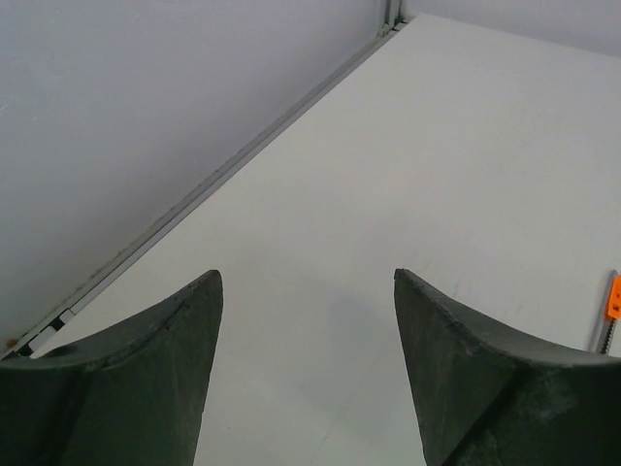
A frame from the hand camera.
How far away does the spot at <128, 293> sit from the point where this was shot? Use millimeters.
321mm.
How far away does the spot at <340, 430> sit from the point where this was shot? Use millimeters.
246mm.
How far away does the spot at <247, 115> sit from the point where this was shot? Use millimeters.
468mm.
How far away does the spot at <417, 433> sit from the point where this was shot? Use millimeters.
242mm.
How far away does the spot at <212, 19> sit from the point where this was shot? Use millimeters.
370mm.
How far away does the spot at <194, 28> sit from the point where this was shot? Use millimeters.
357mm.
